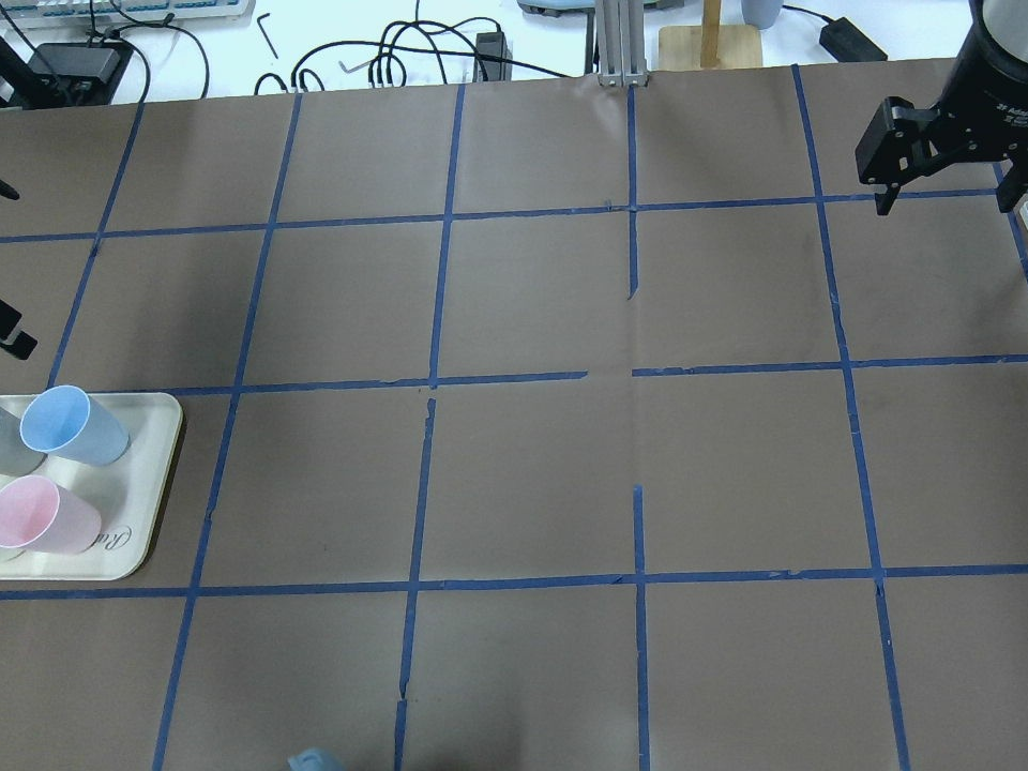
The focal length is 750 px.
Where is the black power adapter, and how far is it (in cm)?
(840, 38), 116.2 cm
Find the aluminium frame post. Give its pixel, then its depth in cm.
(621, 56), 101.9 cm
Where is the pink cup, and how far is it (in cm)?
(26, 511), 81.0 cm
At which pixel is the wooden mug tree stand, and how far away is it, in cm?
(710, 45), 114.6 cm
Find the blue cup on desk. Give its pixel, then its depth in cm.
(761, 14), 117.7 cm
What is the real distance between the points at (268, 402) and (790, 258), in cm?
66.2
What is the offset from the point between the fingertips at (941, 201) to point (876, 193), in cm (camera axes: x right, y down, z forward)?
-5.7, -0.2, -2.0
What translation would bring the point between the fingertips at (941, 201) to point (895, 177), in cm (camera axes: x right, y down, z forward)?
-5.3, -0.6, -4.8
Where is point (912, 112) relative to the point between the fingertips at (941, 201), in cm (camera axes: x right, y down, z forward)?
-5.8, -3.5, -9.0
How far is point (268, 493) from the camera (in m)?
0.846
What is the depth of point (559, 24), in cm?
123.6
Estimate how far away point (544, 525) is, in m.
0.812
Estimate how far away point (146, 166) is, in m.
1.060
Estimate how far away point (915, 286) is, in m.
0.909
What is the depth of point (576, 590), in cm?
77.9
